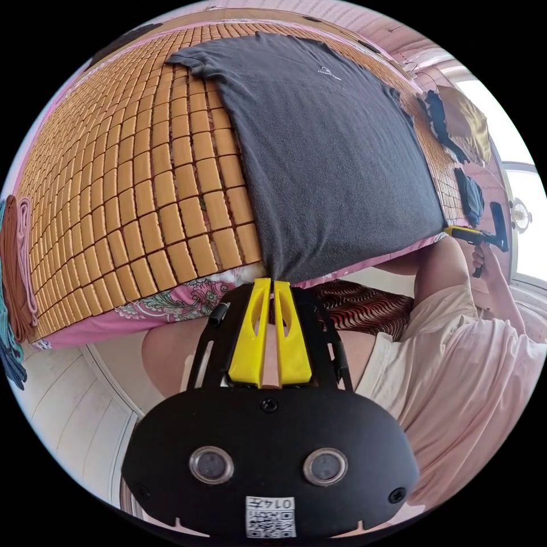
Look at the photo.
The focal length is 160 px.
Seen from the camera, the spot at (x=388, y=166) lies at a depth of 26.6 cm.
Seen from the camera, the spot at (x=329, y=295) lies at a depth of 64.3 cm.
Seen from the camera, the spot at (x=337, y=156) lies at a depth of 22.9 cm.
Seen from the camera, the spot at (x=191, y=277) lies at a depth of 20.0 cm.
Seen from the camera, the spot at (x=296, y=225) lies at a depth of 22.6 cm.
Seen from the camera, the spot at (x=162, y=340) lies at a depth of 22.1 cm.
